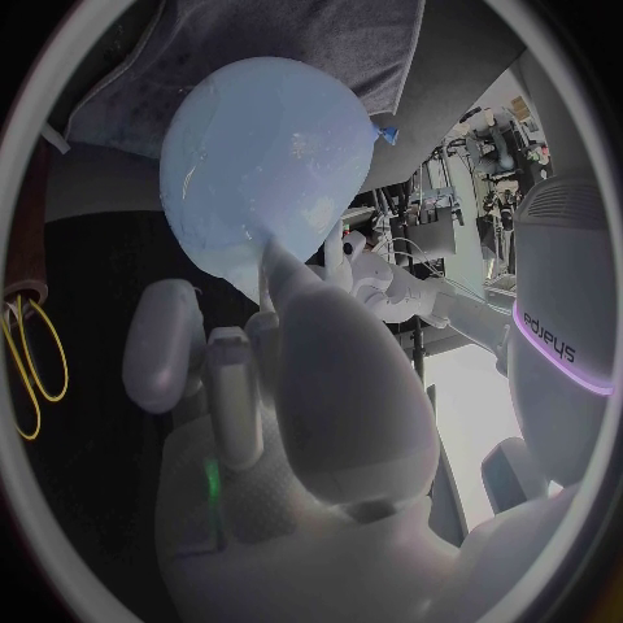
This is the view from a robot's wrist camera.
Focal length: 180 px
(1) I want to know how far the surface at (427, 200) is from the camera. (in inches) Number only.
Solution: 42.3
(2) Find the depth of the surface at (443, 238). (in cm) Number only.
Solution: 110.2
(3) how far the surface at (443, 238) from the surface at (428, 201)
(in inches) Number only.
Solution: 10.2
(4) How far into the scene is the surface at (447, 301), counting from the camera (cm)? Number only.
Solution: 40.7
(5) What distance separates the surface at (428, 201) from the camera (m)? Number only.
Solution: 1.080
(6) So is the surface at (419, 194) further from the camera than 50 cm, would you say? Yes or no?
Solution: Yes
